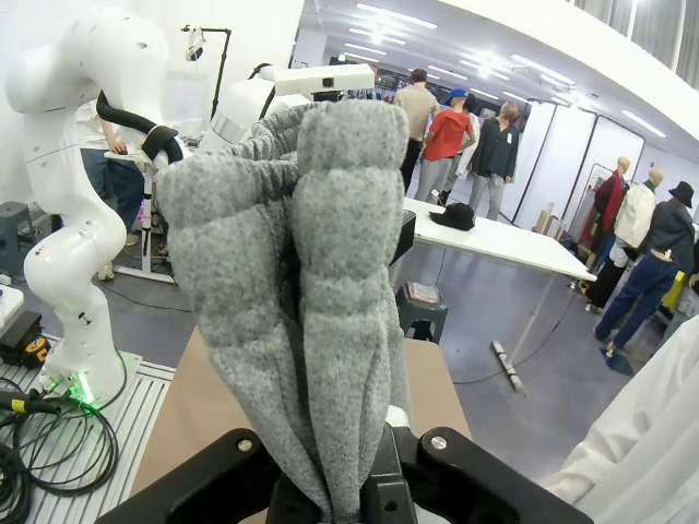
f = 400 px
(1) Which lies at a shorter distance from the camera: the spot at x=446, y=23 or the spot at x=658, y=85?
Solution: The spot at x=658, y=85
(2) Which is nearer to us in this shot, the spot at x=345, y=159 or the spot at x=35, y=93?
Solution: The spot at x=345, y=159
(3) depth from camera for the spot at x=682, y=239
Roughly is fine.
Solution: 2.5 m
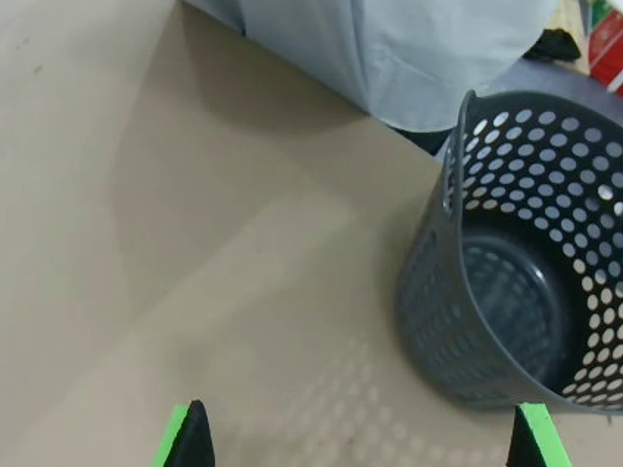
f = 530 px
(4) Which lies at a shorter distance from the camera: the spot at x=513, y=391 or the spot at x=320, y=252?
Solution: The spot at x=513, y=391
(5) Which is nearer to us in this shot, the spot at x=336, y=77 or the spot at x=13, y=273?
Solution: The spot at x=13, y=273
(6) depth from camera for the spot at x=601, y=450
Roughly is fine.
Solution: 0.5 m
